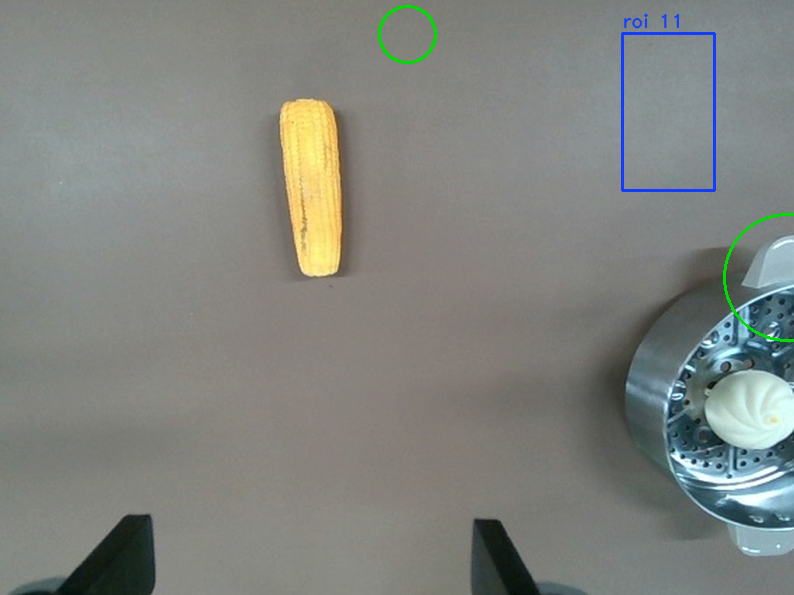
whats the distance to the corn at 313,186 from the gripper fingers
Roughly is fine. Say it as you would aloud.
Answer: Fourteen inches
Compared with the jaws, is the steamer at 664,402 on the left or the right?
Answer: Right
